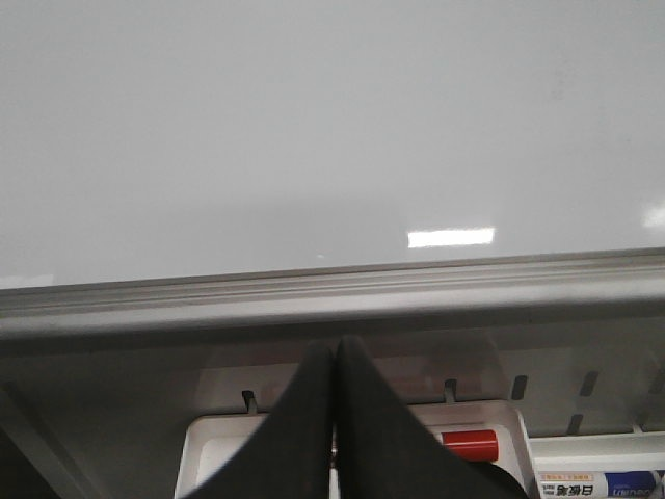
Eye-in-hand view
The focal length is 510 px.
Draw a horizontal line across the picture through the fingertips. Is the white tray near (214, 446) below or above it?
below

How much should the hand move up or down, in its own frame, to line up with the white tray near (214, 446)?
down: 16.0 centimeters

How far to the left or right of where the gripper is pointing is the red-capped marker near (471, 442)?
right: 8.2 centimeters

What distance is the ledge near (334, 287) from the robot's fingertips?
8.3 centimeters

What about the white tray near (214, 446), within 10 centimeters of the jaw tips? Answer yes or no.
no

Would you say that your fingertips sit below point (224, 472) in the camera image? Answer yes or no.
no

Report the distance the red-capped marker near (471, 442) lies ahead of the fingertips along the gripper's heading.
14.3 centimeters

